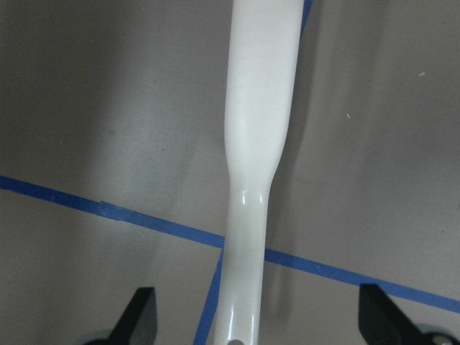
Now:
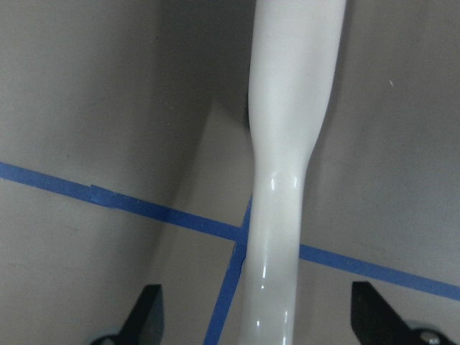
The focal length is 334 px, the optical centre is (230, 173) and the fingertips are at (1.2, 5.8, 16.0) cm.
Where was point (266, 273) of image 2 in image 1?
[236, 275]
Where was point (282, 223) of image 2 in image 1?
[250, 234]
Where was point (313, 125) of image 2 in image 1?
[273, 154]
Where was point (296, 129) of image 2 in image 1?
[260, 157]
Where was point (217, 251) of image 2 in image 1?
[206, 257]
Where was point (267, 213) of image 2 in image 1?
[238, 225]
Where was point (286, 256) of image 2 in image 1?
[253, 261]
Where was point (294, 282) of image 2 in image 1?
[259, 286]
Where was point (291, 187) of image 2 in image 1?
[257, 203]
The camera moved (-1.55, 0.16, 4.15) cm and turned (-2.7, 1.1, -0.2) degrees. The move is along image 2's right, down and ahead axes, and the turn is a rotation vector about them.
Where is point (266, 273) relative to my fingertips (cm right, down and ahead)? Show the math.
Same point in image 1: (236, 275)
Lens distortion: small
Without the rotation = (236, 275) rotated by (2.7, -1.1, 0.2) degrees = (229, 258)
Disparity in x = 229 - 266 = -37 px
Pixels from centre = 229 - 230 = -1 px
Depth = (focal length * move right - pixels from centre * move ahead) / disparity = (334 * (-1.55) - (-1) * 4.15) / (-37) = (-517.7 - (-4.15)) / (-37) = -513.55 / (-37) = 13.9 cm
Right of the camera = (x - centre x) * depth / focal length = (266 - 230) * 13.9 / 334 = 1.5 cm
Down from the camera = (y - centre y) * depth / focal length = (273 - 173) * 13.9 / 334 = 4.2 cm
From the fingertips = (right, down, depth) - fingertips = (1.5, 4.2, 13.9) - (1.2, 5.8, 16.0) = (0.3, -1.6, -2.1) cm
Between the fingers? no
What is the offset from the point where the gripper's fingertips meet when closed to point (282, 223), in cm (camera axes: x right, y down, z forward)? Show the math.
Same point in image 1: (250, 234)
Lens distortion: small
Without the rotation = (250, 234) rotated by (2.7, -1.1, 0.2) degrees = (243, 218)
Disparity in x = 243 - 282 = -39 px
Pixels from centre = 243 - 230 = 13 px
Depth = (focal length * move right - pixels from centre * move ahead) / disparity = (334 * (-1.55) - 13 * 4.15) / (-39) = (-517.7 - 53.95) / (-39) = -571.65 / (-39) = 14.7 cm
Right of the camera = (x - centre x) * depth / focal length = (282 - 230) * 14.7 / 334 = 2.3 cm
Down from the camera = (y - centre y) * depth / focal length = (223 - 173) * 14.7 / 334 = 2.2 cm
From the fingertips = (right, down, depth) - fingertips = (2.3, 2.2, 14.7) - (1.2, 5.8, 16.0) = (1.1, -3.6, -1.3) cm
Between the fingers? no
